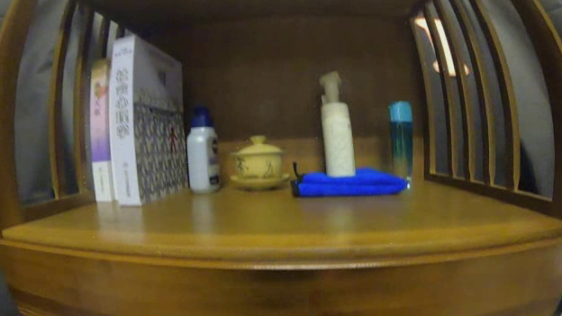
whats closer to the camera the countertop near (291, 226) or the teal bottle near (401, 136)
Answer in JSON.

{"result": "countertop"}

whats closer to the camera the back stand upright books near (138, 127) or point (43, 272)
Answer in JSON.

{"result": "point (43, 272)"}

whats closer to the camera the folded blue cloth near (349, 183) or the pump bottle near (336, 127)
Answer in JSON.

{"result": "folded blue cloth"}

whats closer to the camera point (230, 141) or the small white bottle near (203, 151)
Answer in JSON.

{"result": "small white bottle near (203, 151)"}

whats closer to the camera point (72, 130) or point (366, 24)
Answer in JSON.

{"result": "point (72, 130)"}

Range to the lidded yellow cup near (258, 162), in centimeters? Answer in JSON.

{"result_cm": 38.8}

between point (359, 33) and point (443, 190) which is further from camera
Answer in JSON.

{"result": "point (359, 33)"}

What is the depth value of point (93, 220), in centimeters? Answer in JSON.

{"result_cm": 24.4}

